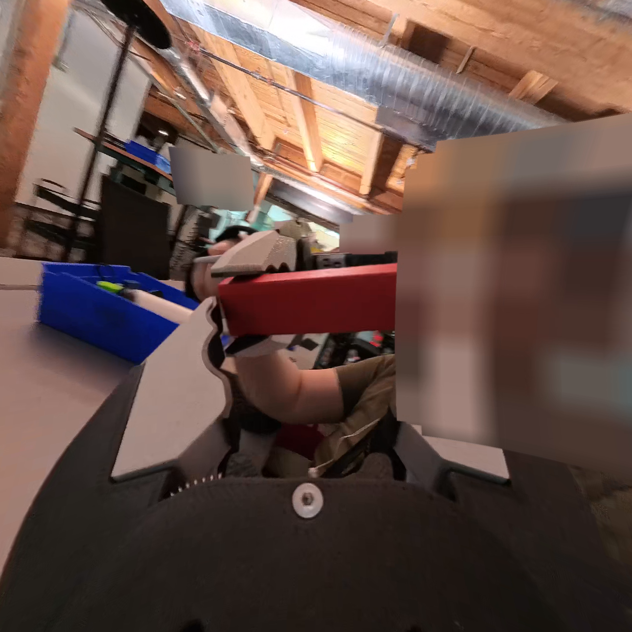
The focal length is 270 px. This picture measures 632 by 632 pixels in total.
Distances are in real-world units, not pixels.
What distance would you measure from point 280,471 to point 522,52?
2782 millimetres

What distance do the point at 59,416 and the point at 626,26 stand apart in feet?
10.166

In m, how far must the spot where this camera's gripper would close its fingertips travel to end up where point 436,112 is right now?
2.778

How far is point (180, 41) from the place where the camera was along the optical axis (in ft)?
11.600

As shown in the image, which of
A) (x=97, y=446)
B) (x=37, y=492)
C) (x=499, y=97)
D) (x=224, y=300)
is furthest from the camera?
(x=499, y=97)

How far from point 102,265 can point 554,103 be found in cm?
367.5

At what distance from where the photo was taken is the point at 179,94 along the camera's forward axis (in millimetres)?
4536

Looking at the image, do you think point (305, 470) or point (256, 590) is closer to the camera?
point (256, 590)

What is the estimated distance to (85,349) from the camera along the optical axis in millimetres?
441

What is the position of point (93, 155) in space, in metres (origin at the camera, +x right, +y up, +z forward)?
(-1.414, 1.024, 1.689)

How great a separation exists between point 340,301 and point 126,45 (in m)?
2.442

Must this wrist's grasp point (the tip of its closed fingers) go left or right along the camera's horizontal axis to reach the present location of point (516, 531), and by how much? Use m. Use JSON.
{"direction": "right", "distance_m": 0.038}

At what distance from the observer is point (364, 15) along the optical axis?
2.603 m

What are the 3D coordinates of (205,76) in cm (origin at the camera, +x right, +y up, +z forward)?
(-179.4, 387.9, 429.5)

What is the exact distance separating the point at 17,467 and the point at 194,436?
31.8 centimetres

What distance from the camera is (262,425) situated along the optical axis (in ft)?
1.439

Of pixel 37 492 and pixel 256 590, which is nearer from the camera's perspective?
pixel 256 590

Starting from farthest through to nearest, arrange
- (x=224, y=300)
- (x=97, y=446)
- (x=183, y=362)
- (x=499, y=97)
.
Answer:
1. (x=499, y=97)
2. (x=224, y=300)
3. (x=183, y=362)
4. (x=97, y=446)

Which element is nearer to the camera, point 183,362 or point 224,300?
point 183,362

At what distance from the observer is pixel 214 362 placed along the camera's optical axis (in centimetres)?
10.0

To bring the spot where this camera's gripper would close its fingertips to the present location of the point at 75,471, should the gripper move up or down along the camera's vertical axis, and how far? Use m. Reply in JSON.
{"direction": "down", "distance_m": 0.049}

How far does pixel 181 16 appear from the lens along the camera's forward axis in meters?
2.482

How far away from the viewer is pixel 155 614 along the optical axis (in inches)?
1.50

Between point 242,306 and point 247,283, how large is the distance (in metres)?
0.012

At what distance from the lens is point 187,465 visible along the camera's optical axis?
0.062m

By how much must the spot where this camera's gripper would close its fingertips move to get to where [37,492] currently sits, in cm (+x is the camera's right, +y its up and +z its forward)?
(-24.2, -16.8, 7.8)

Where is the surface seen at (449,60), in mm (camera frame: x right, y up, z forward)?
(1318, 2531, 2625)
